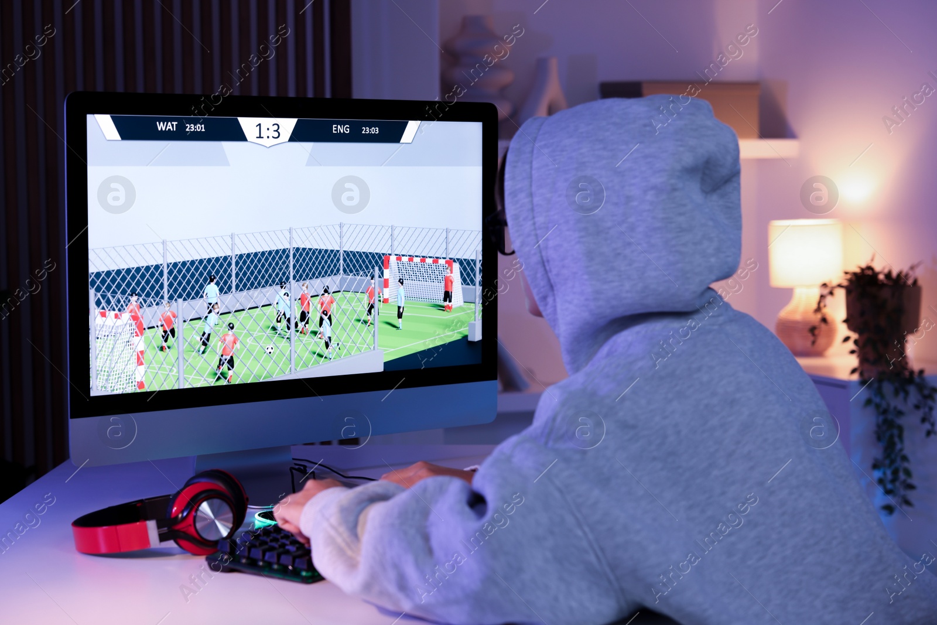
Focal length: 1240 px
* **the decorative vase seen at [478, 65] width across:** 16 cm
* **the table lamp width across:** 17 cm
* **the computer monitor width across:** 58 cm
